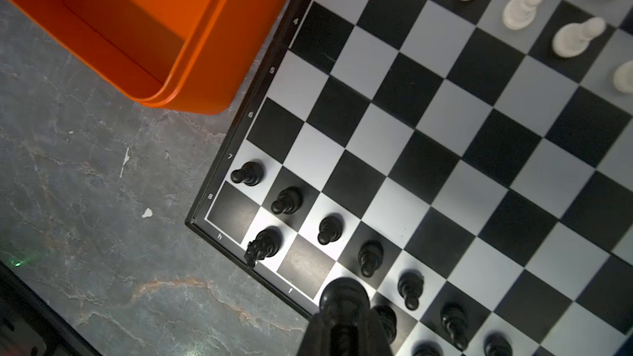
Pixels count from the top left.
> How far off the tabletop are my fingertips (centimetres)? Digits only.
10.7
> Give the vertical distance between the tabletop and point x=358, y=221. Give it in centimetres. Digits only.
1.7
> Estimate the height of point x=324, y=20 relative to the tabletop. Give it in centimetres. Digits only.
1.8
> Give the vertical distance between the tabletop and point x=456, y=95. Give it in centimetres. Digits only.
1.8
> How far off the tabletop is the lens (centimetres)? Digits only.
19.6
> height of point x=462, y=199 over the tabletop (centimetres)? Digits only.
1.7
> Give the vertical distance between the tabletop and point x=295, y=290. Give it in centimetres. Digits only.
1.7
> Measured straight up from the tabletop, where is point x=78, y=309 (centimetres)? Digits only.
0.0
